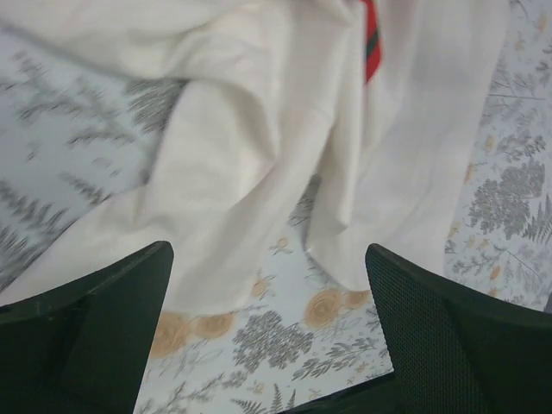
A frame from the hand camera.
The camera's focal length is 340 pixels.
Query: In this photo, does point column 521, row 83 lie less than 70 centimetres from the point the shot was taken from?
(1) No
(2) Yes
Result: 2
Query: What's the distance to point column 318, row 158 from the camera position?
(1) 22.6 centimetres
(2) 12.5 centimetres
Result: 1
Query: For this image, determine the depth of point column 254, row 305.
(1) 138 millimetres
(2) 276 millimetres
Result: 2
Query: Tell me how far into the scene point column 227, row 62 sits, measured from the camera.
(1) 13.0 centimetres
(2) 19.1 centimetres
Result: 2
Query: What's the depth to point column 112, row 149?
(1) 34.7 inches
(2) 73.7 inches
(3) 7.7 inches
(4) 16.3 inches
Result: 3
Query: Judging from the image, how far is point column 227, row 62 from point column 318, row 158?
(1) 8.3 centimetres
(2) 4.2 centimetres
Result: 1
